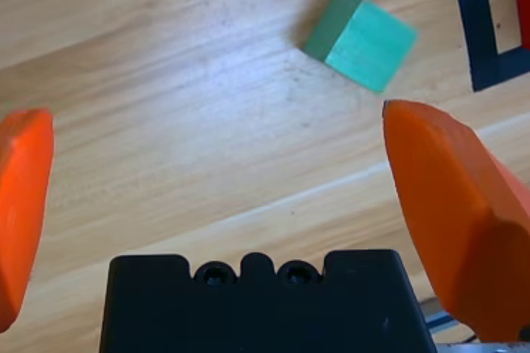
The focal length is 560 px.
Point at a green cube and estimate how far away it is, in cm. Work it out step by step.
Pixel: (358, 40)
Edge pixels: (321, 18), (401, 63)
Apparent size = sqrt((401 - 321)^2 + (63 - 18)^2) = 92 px
Real size: about 5.1 cm
Distance from the camera = focal length * real size / apparent size = 560 * 5.1 / 92 = 31.0 cm
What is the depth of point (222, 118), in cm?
34.9
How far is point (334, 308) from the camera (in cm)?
7.1
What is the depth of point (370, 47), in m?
0.305
